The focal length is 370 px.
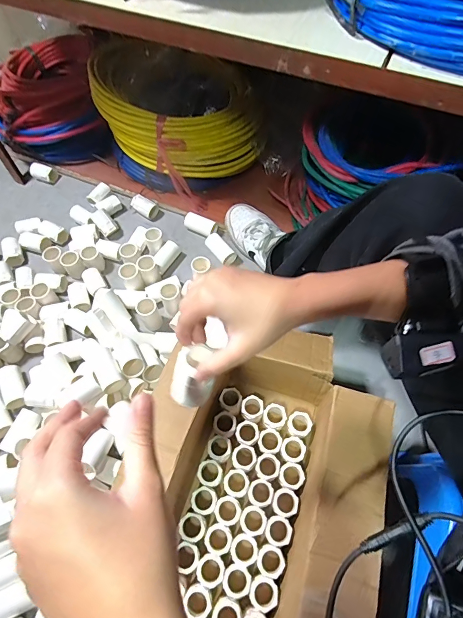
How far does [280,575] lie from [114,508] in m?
0.425

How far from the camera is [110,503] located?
0.166 meters

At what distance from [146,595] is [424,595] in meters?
0.228

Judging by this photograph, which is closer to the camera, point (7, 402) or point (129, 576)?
point (129, 576)

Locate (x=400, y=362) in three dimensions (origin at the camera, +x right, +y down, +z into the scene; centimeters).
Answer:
(12.8, 4.0, 27.7)

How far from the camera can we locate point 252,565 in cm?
49.1

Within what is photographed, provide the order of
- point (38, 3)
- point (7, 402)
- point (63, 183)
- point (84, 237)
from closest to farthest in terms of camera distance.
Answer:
1. point (38, 3)
2. point (7, 402)
3. point (84, 237)
4. point (63, 183)

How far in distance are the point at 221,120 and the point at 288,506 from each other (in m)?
0.676

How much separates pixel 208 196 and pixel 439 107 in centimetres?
53.0

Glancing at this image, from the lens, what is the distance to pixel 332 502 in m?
0.442

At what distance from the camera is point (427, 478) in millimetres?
459

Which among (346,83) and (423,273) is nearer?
(423,273)

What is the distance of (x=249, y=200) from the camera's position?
81.5 centimetres

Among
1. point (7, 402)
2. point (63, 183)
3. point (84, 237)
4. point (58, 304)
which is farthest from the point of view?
point (63, 183)

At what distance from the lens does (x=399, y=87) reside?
0.380m

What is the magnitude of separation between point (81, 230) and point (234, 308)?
0.614 m

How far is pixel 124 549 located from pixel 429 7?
49.5 centimetres

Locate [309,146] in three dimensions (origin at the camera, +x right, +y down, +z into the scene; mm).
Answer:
(132, -275, 620)

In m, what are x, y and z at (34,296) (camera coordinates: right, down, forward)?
(-0.363, -0.023, 0.675)

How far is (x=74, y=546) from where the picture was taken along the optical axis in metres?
0.151

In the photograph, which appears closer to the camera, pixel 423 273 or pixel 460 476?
pixel 423 273

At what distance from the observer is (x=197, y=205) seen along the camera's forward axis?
2.618ft

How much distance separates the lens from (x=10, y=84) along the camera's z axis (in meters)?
0.772
